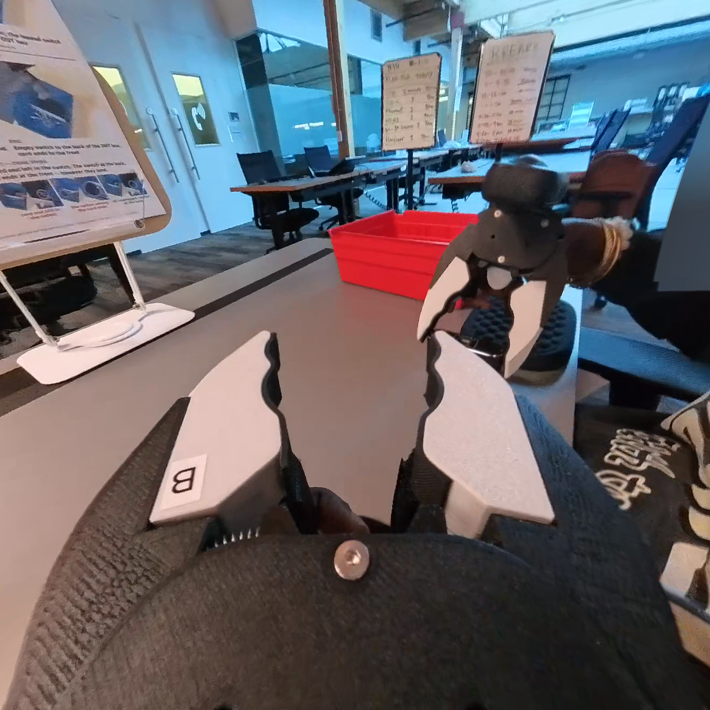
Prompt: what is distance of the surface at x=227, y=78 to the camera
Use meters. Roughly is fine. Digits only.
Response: 4.53

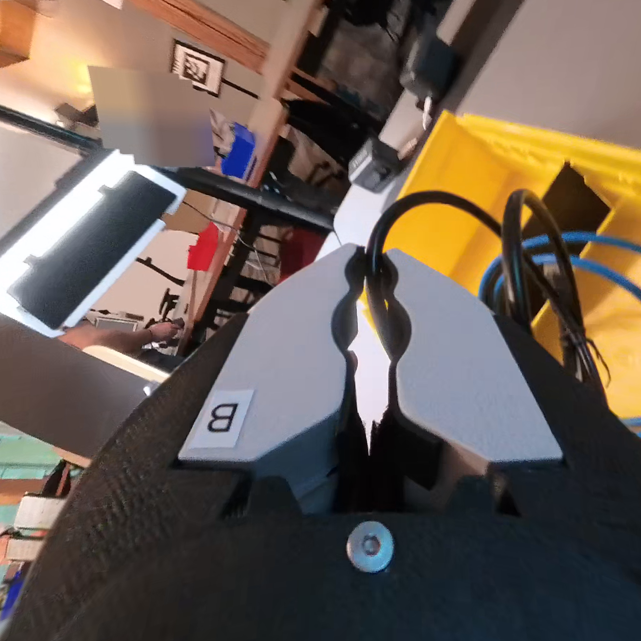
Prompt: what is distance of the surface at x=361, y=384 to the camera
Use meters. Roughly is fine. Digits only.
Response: 0.57

